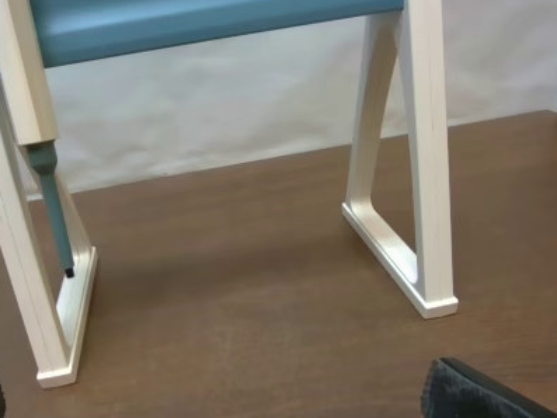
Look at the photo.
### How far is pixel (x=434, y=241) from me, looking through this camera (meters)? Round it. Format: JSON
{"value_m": 0.34}

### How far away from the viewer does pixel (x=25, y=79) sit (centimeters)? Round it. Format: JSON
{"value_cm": 24}

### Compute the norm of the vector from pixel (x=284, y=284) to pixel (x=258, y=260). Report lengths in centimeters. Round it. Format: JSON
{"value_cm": 4}

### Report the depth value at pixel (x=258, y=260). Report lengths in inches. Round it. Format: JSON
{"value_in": 17}

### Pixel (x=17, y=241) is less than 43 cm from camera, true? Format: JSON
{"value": true}

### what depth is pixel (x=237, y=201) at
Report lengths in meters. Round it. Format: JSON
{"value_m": 0.54}

